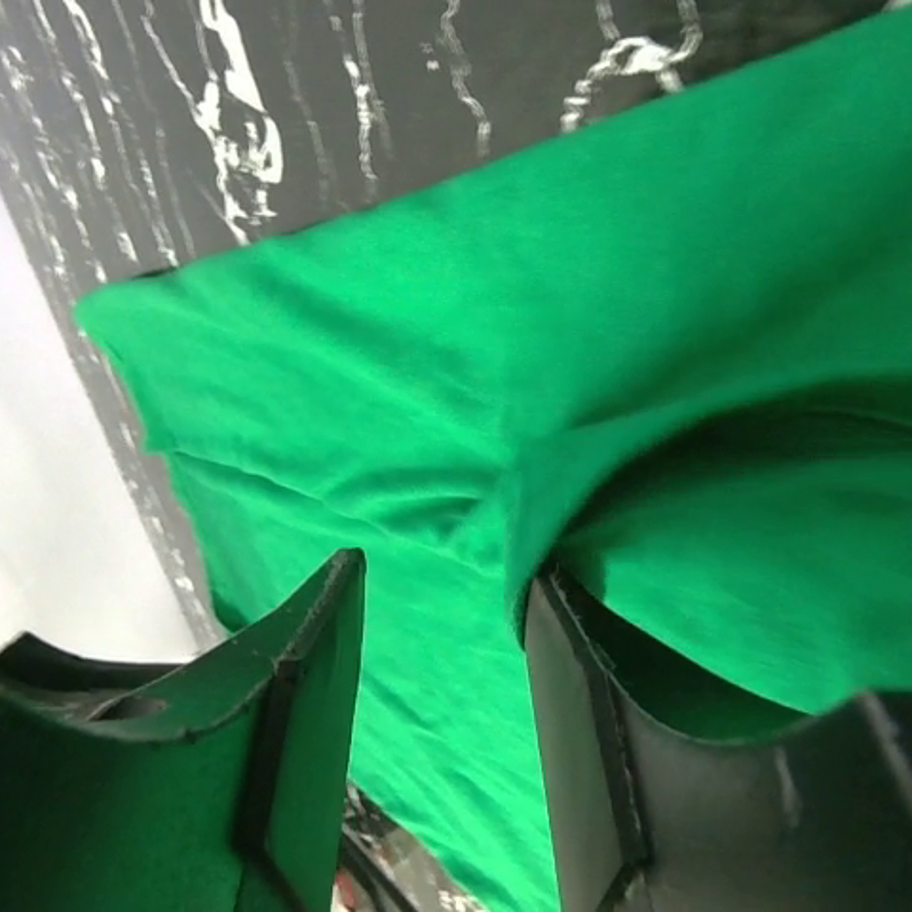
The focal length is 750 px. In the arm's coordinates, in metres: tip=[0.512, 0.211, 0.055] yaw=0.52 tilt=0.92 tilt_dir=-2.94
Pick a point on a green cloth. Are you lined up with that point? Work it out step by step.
Green cloth: at (757, 295)
Going straight down, the gripper lands at: (540, 505)
Error right in the picture: about 0.032 m
Error up in the picture: about 0.056 m
Picture right, in the arm's axes = (cos(yaw), sin(yaw)) = (cos(0.52), sin(0.52)) = (0.868, 0.497)
Picture up, in the arm's axes = (-sin(yaw), cos(yaw)) = (-0.497, 0.868)
Move = error right * picture right + error up * picture up = 0.032 * (0.868, 0.497) + 0.056 * (-0.497, 0.868) = (0.000, 0.065) m
New position = tip + move = (0.512, 0.211) + (0.000, 0.065) = (0.512, 0.276) m
Length of the move = sqrt(0.000^2 + 0.065^2) = 0.065 m
Lined up (within 0.02 m)? 0.065 >= 0.02, so no
